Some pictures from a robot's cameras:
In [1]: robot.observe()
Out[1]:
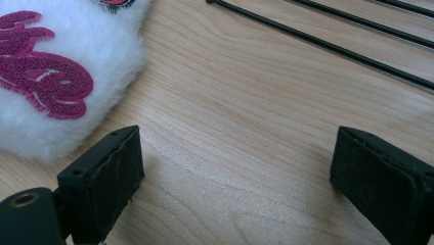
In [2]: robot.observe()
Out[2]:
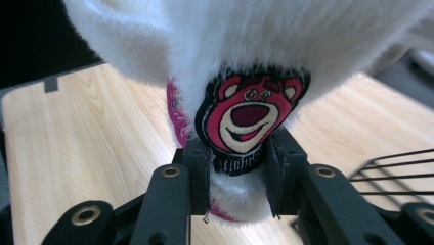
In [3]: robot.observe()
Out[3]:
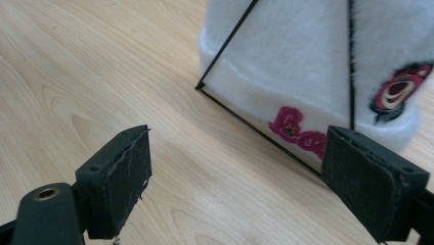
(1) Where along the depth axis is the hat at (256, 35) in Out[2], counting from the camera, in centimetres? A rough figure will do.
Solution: Roughly 5 cm.
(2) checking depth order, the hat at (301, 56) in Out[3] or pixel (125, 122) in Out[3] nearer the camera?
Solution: The closer one is the hat at (301, 56) in Out[3].
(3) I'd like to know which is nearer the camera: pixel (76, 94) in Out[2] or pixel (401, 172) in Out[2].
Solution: Pixel (401, 172) in Out[2] is the nearer one.
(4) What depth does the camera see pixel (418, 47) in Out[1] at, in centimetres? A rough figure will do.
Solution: Around 13 cm.
